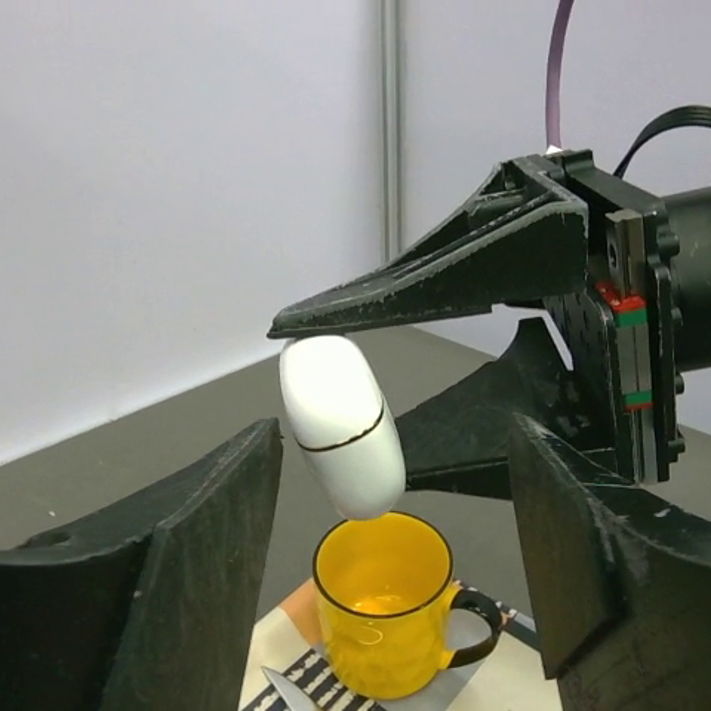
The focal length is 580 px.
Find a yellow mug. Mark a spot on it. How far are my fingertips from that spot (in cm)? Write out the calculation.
Where the fingertips would meet: at (391, 431), depth ≈ 14.9 cm
Yellow mug: at (388, 591), depth ≈ 41.7 cm
Ahead = object depth − fingertip depth = 41.7 − 14.9 = 26.8 cm
Right of the fingertips ≈ -0.1 cm
Down from the fingertips ≈ 15.1 cm
Straight-line distance = √(ahead² + right² + down²) = √(26.8² + (-0.1)² + 15.1²) = 30.8 cm
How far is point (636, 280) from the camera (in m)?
0.144
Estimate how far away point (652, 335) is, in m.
0.148
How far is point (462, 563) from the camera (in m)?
0.473
